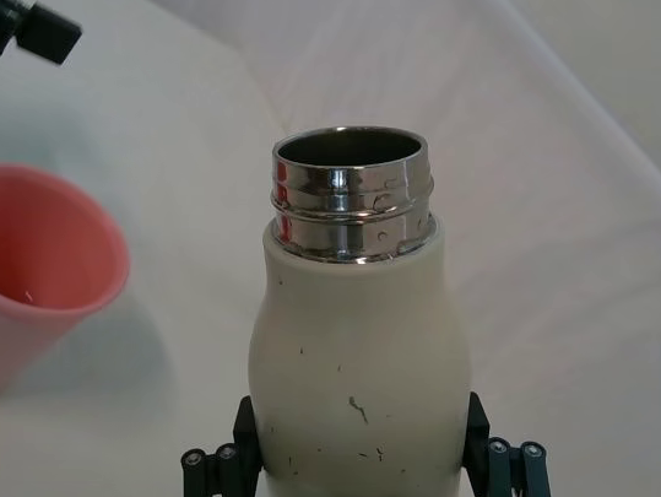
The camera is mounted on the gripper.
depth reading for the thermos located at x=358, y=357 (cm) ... 12.2
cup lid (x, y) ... not in this picture
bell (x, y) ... not visible
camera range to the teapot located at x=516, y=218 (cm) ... not visible
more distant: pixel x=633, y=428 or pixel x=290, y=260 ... pixel x=633, y=428
